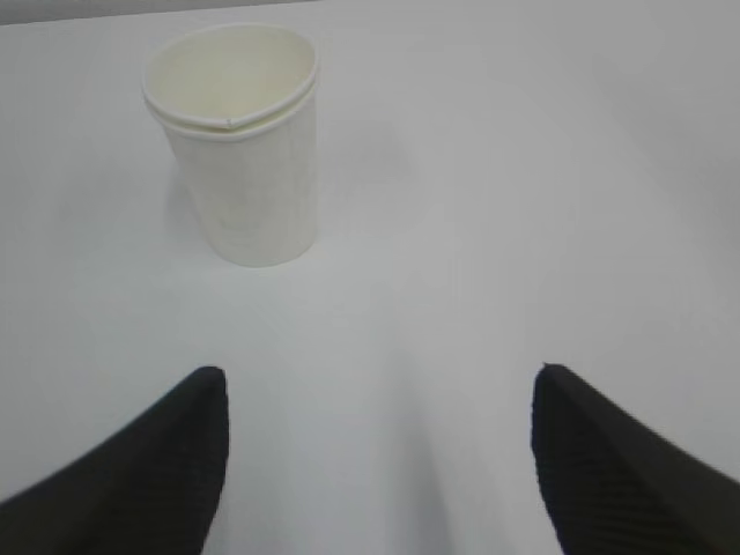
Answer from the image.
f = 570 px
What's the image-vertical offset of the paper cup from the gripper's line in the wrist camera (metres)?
up by 0.038
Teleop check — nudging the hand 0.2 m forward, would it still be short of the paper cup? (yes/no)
No.
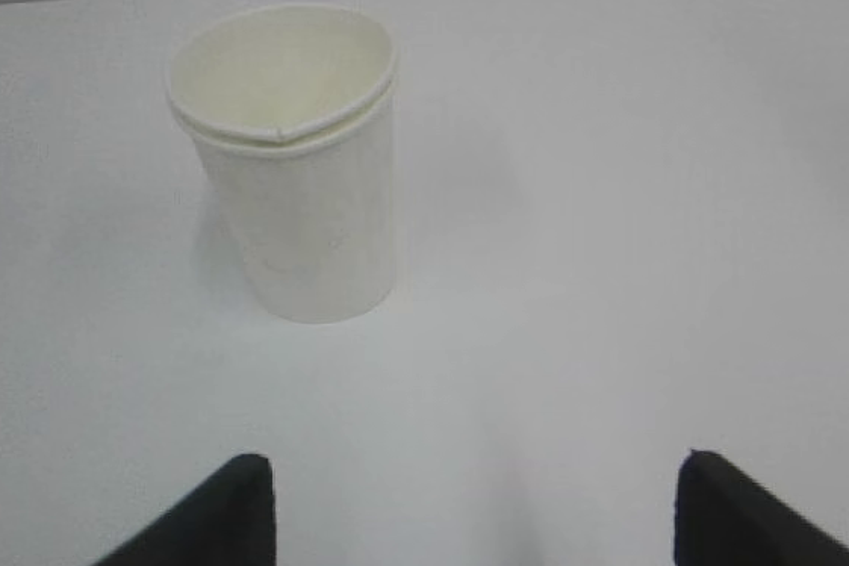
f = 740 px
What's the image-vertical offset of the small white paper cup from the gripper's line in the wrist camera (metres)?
up by 0.038
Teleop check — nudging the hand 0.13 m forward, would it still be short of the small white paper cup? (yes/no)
No.
